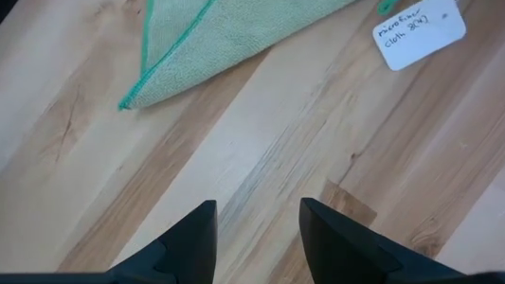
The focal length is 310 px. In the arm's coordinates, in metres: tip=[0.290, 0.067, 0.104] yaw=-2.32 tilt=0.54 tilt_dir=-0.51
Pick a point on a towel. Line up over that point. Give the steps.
Towel: at (207, 44)
Where the gripper would land: (265, 214)
Error right in the picture ≈ -0.043 m
Error up in the picture ≈ 0.134 m
Picture right, in the arm's axes = (cos(yaw), sin(yaw)) = (cos(-2.32), sin(-2.32)) = (-0.681, -0.732)
Picture up, in the arm's axes = (-sin(yaw), cos(yaw)) = (0.732, -0.681)
Move = error right × picture right + error up × picture up = -0.043 × (-0.681, -0.732) + 0.134 × (0.732, -0.681) = (0.127, -0.060) m
Goal = tip + move = (0.290, 0.067) + (0.127, -0.060) = (0.417, 0.007) m
Length of the move = √(0.127² + (-0.060)²) = 0.140 m
Already lined up (within 0.02 m)? 0.140 ≥ 0.02, so no
